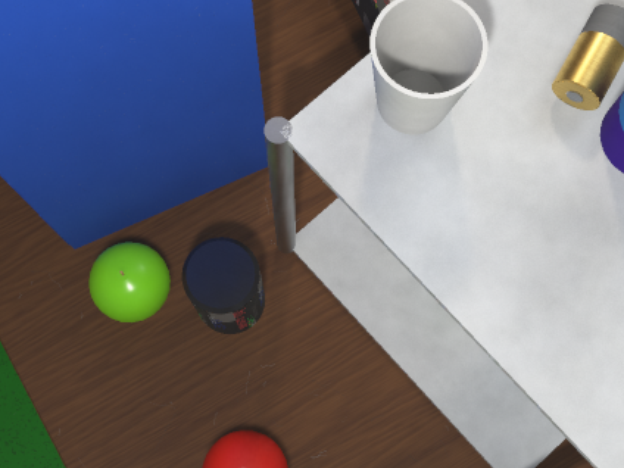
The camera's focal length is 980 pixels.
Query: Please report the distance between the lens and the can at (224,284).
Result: Roughly 813mm
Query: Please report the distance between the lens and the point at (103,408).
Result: Roughly 907mm
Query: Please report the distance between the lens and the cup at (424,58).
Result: Roughly 636mm
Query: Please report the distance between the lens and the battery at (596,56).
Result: Roughly 622mm
